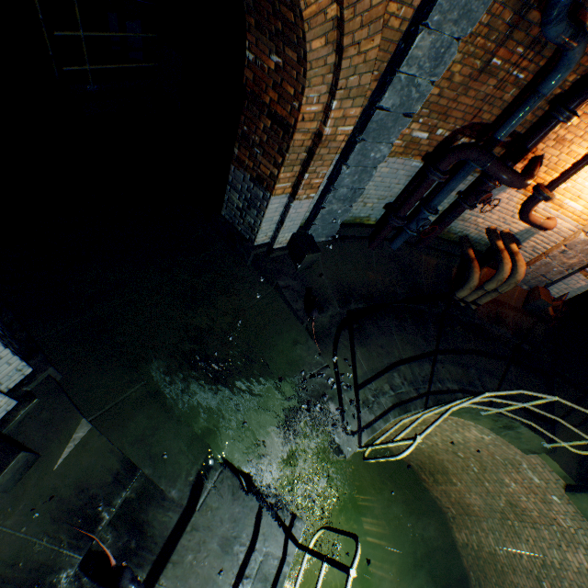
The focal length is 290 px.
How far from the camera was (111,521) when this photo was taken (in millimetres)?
2996

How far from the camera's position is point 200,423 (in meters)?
3.90

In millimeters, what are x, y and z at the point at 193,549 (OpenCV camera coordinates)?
(-1060, 2696, 3098)

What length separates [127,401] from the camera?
11.9 feet

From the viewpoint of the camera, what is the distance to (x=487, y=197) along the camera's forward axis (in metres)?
5.11

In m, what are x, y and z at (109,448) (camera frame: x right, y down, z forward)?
(-1.99, 1.67, 3.17)

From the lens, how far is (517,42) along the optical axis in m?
3.46

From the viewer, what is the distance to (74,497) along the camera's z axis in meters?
2.90

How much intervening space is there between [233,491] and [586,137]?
7277 mm

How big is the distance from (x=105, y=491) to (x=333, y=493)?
13.4m

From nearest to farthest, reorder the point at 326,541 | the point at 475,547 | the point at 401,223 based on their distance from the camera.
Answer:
the point at 401,223, the point at 475,547, the point at 326,541

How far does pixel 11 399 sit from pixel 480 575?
11.8 metres

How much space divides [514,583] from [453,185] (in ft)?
32.4

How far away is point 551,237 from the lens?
6.18 meters

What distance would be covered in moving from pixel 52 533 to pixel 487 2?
6.45m

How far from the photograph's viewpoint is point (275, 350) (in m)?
4.65

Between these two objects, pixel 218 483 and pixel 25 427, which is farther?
pixel 218 483

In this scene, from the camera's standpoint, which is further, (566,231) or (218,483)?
(566,231)

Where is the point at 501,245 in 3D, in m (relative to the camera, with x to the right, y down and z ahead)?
(4.16, -0.97, 5.91)

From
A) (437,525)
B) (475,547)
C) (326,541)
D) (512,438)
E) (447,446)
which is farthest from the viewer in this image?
(326,541)

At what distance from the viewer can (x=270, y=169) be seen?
12.8ft

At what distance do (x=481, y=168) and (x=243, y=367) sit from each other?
4469mm

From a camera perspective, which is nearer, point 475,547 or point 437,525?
point 475,547
